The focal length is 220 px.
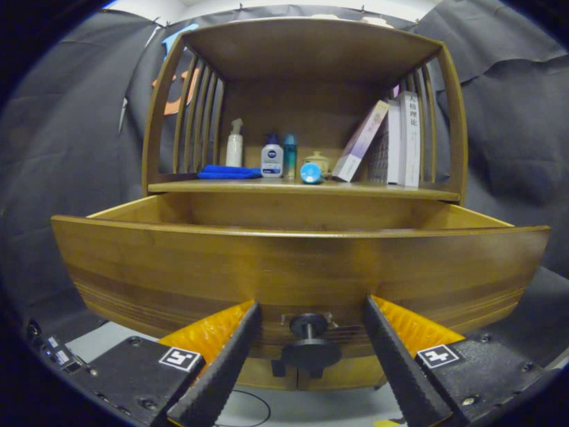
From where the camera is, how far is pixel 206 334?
9.8cm

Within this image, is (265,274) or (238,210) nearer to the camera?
(265,274)

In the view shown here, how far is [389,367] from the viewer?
0.241ft

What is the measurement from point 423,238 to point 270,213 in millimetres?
312

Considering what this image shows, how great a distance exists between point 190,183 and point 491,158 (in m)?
0.995

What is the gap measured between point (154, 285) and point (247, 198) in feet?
0.923

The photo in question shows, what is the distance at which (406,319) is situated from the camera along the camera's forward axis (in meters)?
0.102

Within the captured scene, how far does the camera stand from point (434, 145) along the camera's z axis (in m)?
0.364

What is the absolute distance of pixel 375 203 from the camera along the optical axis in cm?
39.5

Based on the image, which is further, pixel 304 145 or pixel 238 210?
pixel 304 145

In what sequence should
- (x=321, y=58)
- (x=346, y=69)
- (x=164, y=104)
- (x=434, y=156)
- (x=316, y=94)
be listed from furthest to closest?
(x=316, y=94)
(x=346, y=69)
(x=321, y=58)
(x=434, y=156)
(x=164, y=104)

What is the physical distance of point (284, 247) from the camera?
0.135 metres

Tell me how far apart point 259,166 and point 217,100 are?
284 millimetres

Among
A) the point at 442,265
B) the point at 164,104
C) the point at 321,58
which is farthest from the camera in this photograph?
the point at 321,58

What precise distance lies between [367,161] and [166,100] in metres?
0.567

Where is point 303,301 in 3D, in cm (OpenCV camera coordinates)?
(1.2, 7.1, 14.5)

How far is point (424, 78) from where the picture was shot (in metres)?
0.345

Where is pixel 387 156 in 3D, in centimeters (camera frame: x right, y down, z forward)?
(24.1, -15.8, 47.2)

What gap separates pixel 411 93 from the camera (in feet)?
1.294

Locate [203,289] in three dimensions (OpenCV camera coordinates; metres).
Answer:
(-0.061, 0.063, 0.148)

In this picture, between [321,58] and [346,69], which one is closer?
[321,58]

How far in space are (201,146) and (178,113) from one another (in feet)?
0.516

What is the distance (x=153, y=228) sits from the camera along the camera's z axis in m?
0.140
